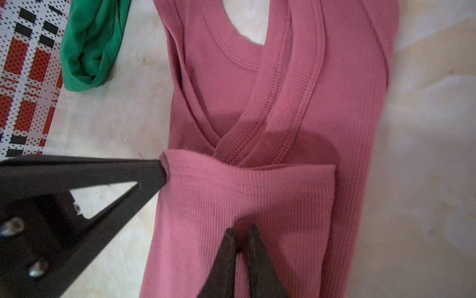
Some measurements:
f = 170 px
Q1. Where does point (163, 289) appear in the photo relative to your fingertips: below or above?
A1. below

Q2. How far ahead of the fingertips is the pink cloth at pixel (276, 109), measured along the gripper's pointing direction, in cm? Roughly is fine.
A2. around 5 centimetres

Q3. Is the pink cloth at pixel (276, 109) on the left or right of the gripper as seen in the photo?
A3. right

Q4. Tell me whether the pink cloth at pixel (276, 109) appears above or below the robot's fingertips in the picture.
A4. above

